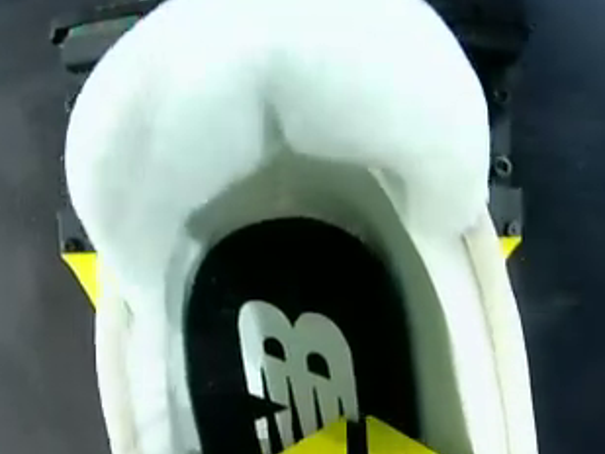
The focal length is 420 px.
Which has more distance from the camera: the black insole at [286, 349] or the surface at [596, 163]? Answer in JSON.
=> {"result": "surface at [596, 163]"}
please estimate depth for the surface at [496, 79]
In centimeters, please. Roughly is fine. Answer in JSON.
=> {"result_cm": 10}
how far behind the surface at [492, 316], depth-wise, is the surface at [51, 132], in centimeters? Roughly is fine. Answer in JSON.
=> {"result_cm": 9}
camera to the surface at [282, 392] longer than camera to the surface at [523, 155]? Answer in JSON.
=> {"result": false}
In this image, is the surface at [59, 323] over 18 cm away from the camera? Answer in JSON.
=> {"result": false}
